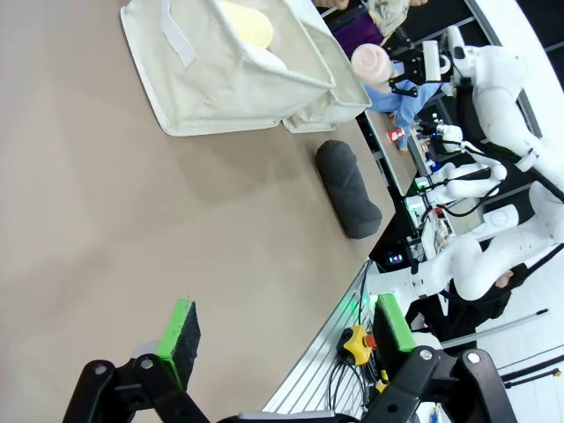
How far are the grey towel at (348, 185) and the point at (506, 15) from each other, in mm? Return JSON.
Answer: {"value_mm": 4386}
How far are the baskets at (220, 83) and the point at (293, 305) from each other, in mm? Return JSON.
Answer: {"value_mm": 301}
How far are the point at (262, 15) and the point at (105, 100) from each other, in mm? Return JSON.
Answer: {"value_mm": 319}
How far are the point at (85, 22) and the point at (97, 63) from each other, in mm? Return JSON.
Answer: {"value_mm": 69}
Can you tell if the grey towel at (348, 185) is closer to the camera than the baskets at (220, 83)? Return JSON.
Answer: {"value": false}
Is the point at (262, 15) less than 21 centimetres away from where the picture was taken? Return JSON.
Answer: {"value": false}
